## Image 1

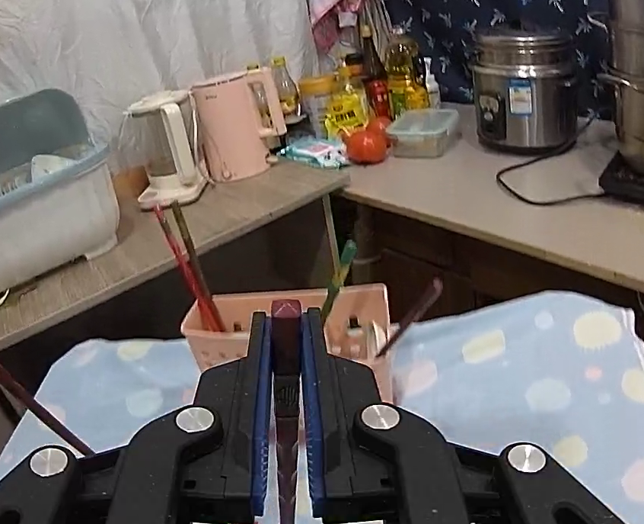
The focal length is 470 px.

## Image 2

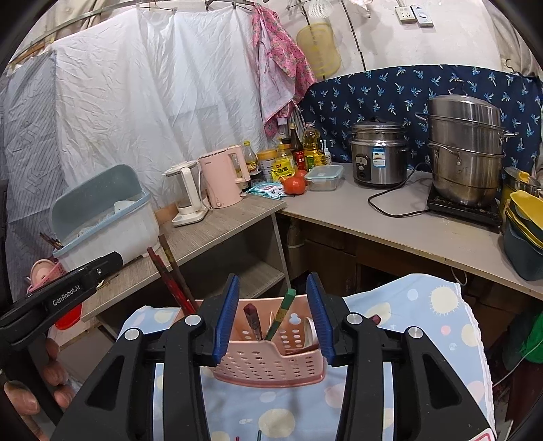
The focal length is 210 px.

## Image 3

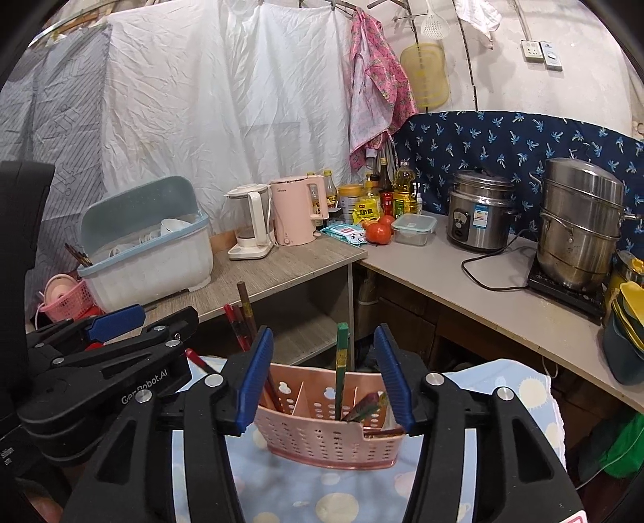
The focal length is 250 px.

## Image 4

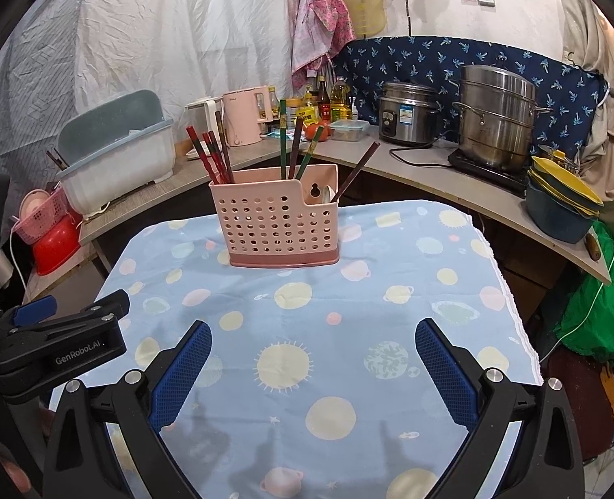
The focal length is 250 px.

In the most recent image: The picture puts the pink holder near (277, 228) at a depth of 14.5 inches.
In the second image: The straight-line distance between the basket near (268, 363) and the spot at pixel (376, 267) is 22.5 inches.
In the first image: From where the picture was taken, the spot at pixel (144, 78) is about 38.6 inches away.
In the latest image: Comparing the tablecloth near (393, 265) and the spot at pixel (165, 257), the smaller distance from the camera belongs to the tablecloth near (393, 265).
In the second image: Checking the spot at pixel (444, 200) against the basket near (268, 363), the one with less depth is the basket near (268, 363).
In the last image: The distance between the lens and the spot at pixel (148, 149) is 23.1 inches.
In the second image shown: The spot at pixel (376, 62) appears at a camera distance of 29.2 inches.
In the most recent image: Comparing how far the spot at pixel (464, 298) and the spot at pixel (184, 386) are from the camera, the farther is the spot at pixel (464, 298).
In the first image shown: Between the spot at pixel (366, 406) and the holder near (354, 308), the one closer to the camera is the spot at pixel (366, 406).
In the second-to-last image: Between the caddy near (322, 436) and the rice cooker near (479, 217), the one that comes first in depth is the caddy.
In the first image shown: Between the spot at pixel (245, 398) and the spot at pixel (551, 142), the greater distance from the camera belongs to the spot at pixel (551, 142).
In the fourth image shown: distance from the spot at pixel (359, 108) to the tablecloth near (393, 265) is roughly 49.7 inches
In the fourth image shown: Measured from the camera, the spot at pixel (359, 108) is 50.8 inches away.
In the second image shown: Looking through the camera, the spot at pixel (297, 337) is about 10.9 inches away.
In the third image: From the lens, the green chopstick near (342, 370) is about 7.1 inches away.
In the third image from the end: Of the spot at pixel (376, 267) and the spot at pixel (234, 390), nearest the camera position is the spot at pixel (234, 390).
